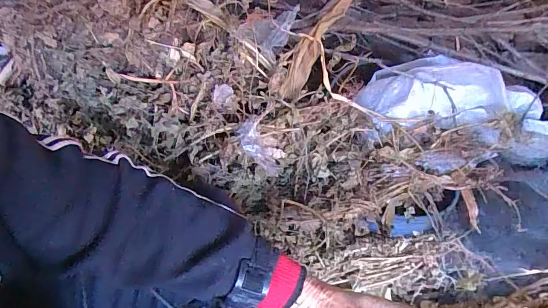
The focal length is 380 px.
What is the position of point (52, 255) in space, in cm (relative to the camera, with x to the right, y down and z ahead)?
(-18.4, 8.4, 30.9)

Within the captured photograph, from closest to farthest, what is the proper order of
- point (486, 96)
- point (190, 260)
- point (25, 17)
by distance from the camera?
point (190, 260) → point (25, 17) → point (486, 96)

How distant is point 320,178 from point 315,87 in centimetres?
18.6

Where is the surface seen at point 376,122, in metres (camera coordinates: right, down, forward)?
(0.204, -0.064, 0.761)

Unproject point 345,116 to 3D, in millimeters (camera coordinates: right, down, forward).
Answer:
(137, -73, 728)

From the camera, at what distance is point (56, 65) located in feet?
2.091

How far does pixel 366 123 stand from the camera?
75.0cm

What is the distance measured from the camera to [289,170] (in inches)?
27.75

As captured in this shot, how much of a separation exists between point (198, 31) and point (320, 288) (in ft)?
1.867

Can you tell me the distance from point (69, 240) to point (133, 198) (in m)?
0.064

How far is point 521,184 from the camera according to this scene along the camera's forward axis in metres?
0.781

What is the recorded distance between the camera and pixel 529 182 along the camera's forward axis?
776 mm

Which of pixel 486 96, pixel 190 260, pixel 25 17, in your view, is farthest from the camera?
pixel 486 96

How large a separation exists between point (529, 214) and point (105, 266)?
818 mm

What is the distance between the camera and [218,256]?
36.1 centimetres

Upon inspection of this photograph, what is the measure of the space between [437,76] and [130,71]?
0.593 metres

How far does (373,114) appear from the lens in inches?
30.07

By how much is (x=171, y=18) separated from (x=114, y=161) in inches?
16.22

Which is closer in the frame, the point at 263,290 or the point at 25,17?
the point at 263,290

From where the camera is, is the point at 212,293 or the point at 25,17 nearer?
the point at 212,293

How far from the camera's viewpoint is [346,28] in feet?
3.028

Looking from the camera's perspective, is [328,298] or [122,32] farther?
[122,32]

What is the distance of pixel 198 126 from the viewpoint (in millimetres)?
658
